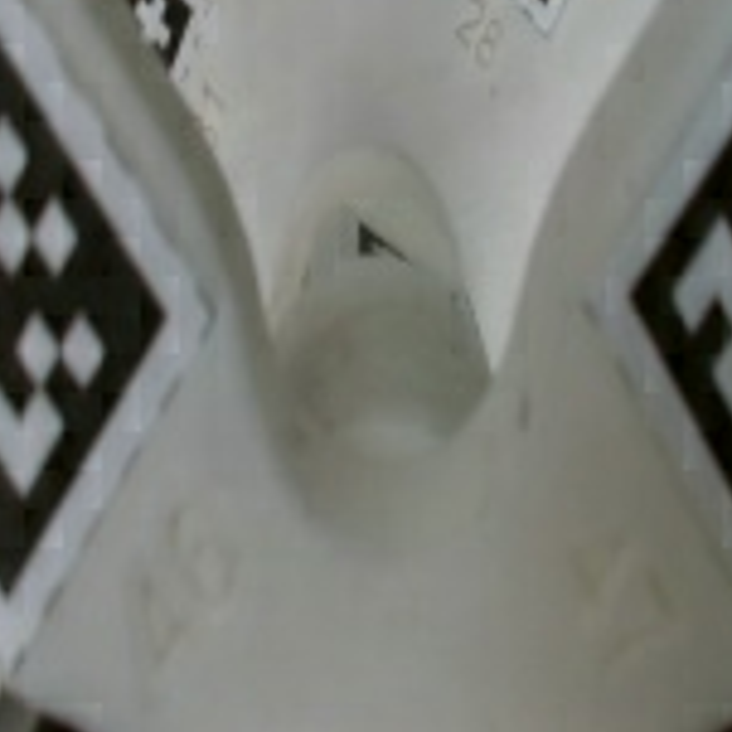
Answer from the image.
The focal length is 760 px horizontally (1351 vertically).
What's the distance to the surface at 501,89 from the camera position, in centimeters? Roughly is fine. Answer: ~17 centimeters
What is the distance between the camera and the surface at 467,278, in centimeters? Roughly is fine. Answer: ~17 centimeters
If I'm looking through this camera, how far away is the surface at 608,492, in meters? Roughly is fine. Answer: ~0.06 meters
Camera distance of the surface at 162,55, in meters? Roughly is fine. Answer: ~0.17 meters
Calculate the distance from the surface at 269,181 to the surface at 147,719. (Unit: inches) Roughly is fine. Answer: ~4 inches
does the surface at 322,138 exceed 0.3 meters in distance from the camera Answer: no
